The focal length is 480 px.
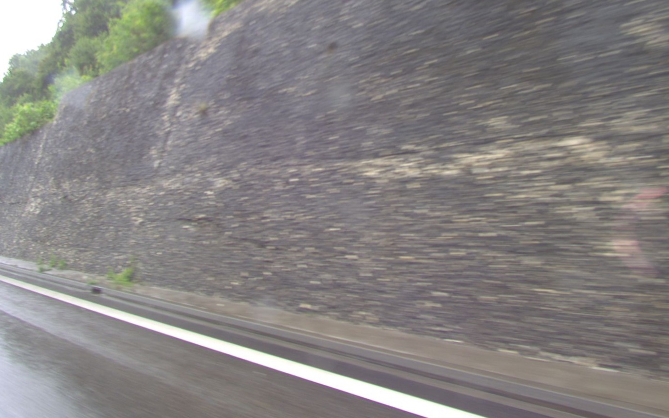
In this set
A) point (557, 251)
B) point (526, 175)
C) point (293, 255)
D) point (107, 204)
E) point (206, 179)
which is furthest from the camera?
point (107, 204)

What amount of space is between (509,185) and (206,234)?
562 centimetres

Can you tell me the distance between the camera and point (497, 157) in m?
5.64

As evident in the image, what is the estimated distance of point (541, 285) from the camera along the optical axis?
4.91 m

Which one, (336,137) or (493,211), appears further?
(336,137)

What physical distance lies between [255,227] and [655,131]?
217 inches

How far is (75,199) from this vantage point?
14.0m

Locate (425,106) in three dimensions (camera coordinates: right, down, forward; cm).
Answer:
(118, -131, 644)

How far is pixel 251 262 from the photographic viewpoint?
25.9 ft

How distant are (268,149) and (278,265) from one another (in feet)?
7.06

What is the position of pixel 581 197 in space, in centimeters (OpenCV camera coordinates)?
(241, -11, 488)

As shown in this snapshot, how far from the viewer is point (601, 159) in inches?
195

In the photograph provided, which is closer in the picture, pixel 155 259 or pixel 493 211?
pixel 493 211

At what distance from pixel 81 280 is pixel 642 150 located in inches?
445

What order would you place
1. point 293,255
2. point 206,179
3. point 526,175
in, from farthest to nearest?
point 206,179 → point 293,255 → point 526,175

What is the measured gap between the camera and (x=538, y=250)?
504 cm

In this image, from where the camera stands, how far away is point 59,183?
50.4 ft

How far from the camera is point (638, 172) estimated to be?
4.74m

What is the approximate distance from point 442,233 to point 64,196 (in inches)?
519

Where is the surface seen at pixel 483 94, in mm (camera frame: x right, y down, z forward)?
(1792, -1341, 5963)

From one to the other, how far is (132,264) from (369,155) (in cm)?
634

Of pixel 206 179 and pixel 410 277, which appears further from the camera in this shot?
pixel 206 179

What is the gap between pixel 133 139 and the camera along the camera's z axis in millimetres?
12495
